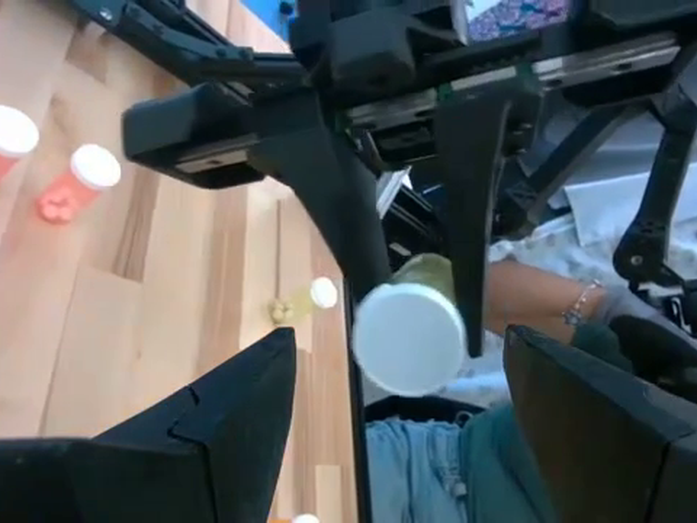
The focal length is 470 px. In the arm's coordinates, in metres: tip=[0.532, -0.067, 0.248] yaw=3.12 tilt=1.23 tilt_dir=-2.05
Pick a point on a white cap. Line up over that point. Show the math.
White cap: pixel (408, 327)
Going straight down, the gripper lands at: (400, 348)
Error right in the image: about 0.001 m
Error up in the image: about 0.005 m
Image right, in the arm's axes = (cos(yaw), sin(yaw)) = (cos(3.12), sin(3.12)) = (-1.000, 0.022)
Image up, in the arm's axes = (-sin(yaw), cos(yaw)) = (-0.022, -1.000)
Move = error right * image right + error up * image up = 0.001 * (-1.000, 0.022) + 0.005 * (-0.022, -1.000) = (-0.001, -0.005) m
New position = tip + move = (0.532, -0.067) + (-0.001, -0.005) = (0.531, -0.072) m
Distance to move = sqrt((-0.001)^2 + (-0.005)^2) = 0.005 m
Lined up before moving (within 0.02 m)? 0.005 < 0.02, so yes
